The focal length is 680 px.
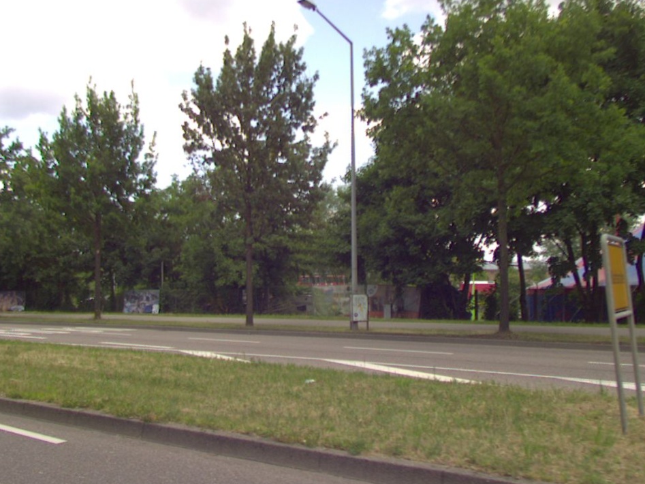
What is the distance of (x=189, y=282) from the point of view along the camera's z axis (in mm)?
45308

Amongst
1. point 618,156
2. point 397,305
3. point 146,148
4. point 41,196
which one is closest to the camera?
point 618,156

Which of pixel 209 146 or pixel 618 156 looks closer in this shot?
pixel 618 156

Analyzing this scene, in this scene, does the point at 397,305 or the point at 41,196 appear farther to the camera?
the point at 397,305

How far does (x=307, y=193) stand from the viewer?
977 inches

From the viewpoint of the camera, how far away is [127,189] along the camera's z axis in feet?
98.6

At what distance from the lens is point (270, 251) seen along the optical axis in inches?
1563

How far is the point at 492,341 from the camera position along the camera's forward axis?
18.1 meters

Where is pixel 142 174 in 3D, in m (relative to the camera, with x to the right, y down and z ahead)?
(-7.96, -2.87, 29.53)

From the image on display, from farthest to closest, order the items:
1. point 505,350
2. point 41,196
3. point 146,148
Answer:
point 41,196 > point 146,148 > point 505,350

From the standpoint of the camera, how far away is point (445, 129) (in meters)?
19.6

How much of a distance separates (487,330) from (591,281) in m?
13.8

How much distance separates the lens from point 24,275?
4793 centimetres

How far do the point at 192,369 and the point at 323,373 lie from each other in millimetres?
1814

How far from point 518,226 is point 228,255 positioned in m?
20.9

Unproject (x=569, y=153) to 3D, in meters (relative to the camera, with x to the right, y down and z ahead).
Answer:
(6.30, -2.18, 18.22)

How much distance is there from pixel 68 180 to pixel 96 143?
11.2 feet

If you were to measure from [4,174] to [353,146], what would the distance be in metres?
22.2

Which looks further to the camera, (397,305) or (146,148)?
(397,305)

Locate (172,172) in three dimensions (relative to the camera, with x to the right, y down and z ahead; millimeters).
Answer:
(-9160, -4133, 40862)

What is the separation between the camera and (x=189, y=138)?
2621 centimetres

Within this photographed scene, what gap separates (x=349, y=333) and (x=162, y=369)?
12.2m

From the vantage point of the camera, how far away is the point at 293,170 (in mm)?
23724
